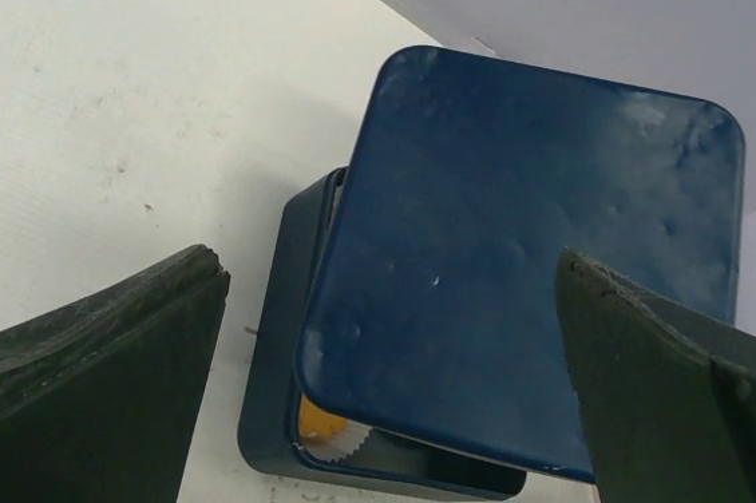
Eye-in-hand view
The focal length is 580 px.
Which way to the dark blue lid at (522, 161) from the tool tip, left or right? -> Right.
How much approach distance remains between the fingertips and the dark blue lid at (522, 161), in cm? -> ~10.4 cm.
